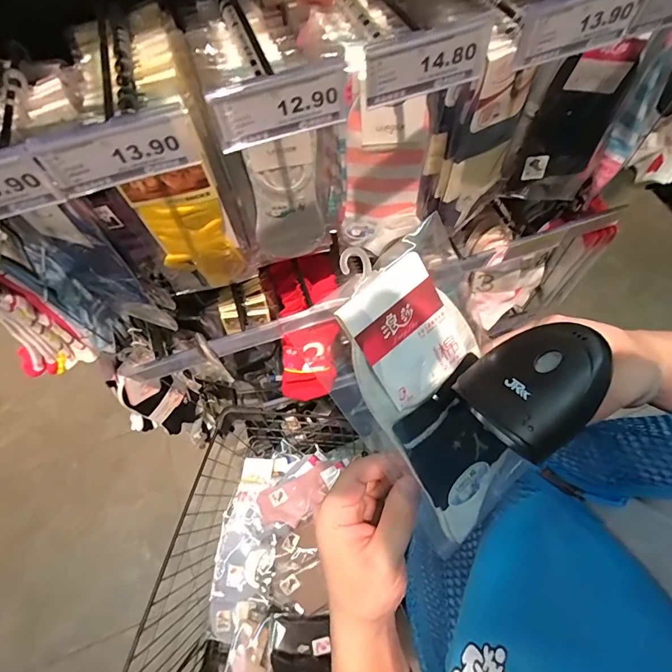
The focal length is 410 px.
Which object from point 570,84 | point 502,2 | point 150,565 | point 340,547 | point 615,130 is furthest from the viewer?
point 150,565

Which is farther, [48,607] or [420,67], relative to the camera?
[48,607]

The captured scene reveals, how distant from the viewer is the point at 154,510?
134.1cm

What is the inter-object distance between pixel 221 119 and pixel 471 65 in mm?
201

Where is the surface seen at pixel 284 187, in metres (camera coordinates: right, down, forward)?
(-0.057, -0.166, 0.453)

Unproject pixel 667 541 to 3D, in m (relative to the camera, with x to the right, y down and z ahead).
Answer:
(0.177, 0.110, 0.217)

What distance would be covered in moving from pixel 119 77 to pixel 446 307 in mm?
368

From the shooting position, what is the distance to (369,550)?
0.279m

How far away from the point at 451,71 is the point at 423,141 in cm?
11.0

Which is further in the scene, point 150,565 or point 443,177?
point 150,565

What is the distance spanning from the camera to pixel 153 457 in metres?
1.459

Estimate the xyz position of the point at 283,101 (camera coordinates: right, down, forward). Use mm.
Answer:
(-38, -172, 298)

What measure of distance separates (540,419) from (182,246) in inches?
16.61

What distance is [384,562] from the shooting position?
0.276 m

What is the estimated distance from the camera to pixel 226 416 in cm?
78.8

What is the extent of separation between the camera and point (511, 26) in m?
0.392

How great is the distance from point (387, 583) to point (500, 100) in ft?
1.541

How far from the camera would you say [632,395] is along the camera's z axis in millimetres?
255

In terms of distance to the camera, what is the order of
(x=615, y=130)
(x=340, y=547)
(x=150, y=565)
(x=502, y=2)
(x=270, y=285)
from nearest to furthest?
(x=340, y=547)
(x=502, y=2)
(x=615, y=130)
(x=270, y=285)
(x=150, y=565)

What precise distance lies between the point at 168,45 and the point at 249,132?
0.707 feet

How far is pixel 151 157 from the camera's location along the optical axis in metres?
0.298

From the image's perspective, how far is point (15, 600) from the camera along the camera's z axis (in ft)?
4.230
